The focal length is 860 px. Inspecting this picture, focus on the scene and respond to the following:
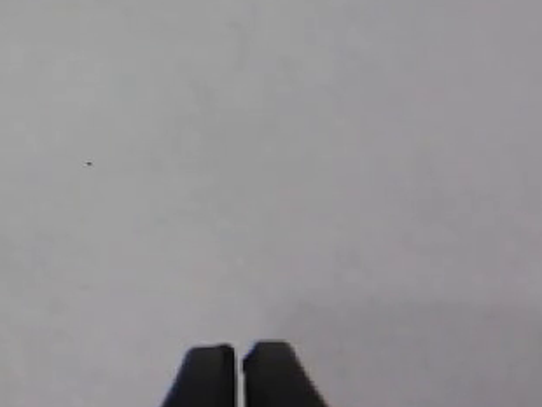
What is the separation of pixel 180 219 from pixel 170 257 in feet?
0.046

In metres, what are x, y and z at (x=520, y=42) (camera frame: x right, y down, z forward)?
(0.089, -0.058, 0.312)

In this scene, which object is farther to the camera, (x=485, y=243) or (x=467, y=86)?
(x=467, y=86)

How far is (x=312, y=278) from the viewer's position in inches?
9.60

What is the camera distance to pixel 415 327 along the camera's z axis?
0.236 m

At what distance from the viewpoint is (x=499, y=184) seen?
10.58 inches

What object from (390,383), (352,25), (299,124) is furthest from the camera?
(352,25)

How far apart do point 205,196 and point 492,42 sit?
12.4 centimetres

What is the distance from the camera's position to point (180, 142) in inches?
10.79

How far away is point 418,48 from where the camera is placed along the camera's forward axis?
12.10 inches

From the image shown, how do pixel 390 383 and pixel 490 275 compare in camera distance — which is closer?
pixel 390 383

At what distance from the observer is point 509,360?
0.757 feet

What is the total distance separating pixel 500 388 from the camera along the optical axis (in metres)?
0.226

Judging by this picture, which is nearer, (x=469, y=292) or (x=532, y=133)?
(x=469, y=292)

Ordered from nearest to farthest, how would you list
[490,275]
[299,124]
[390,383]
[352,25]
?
[390,383] → [490,275] → [299,124] → [352,25]

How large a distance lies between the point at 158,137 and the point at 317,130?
0.052 meters

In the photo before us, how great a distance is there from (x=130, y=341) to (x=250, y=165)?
71 mm

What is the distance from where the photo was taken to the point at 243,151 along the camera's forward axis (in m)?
0.273

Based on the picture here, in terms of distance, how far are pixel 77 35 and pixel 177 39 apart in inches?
1.41

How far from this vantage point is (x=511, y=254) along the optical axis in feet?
0.827

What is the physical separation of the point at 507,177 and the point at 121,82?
0.130 metres

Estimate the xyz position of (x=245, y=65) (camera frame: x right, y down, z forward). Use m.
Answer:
(-0.009, -0.048, 0.298)

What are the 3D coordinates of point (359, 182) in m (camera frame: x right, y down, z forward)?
(0.027, -0.007, 0.267)
